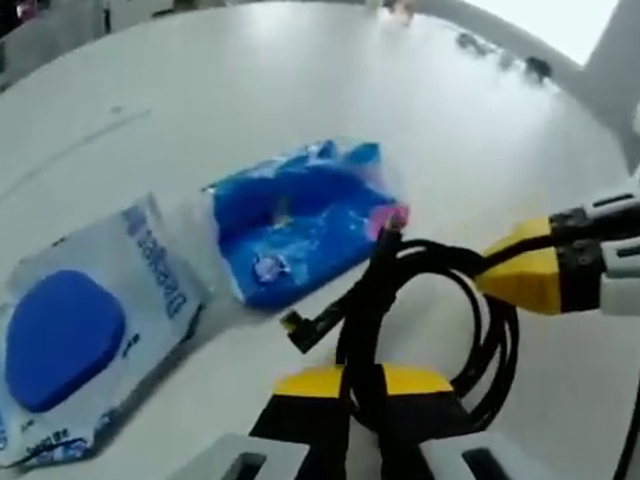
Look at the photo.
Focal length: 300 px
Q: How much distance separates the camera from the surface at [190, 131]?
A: 25.1 centimeters
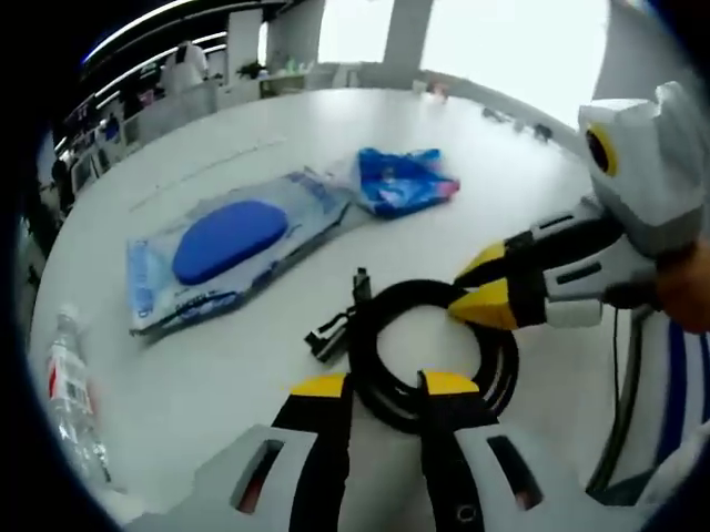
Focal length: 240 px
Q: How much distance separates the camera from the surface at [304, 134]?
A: 35.3 centimeters
